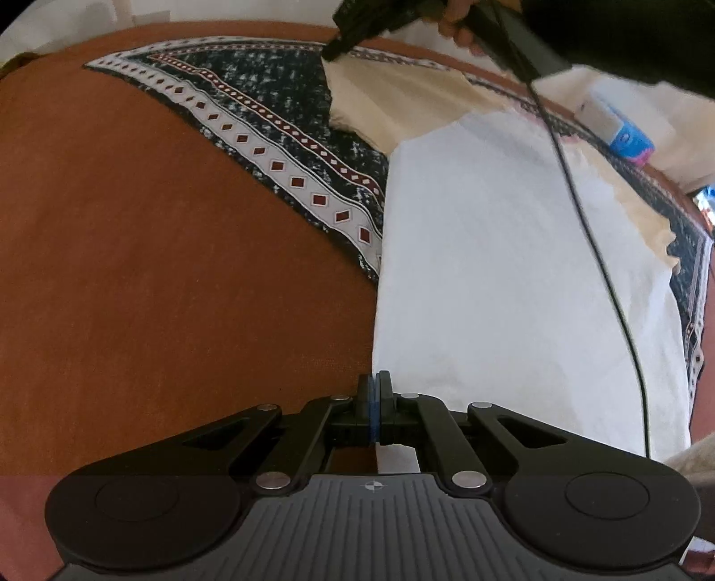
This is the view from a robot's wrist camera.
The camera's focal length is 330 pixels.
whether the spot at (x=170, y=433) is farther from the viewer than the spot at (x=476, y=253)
Nope.

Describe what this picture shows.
A black two-fingered gripper is over a reddish-brown surface with a white cloth, a tan cloth and a dark patterned cloth on it, while a hand holds another dark device near the top.

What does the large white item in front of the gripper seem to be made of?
Fabric

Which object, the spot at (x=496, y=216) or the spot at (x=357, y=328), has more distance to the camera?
The spot at (x=496, y=216).

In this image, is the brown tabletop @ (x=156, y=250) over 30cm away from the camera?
Nope.

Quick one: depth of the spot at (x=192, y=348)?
Around 14.7cm.

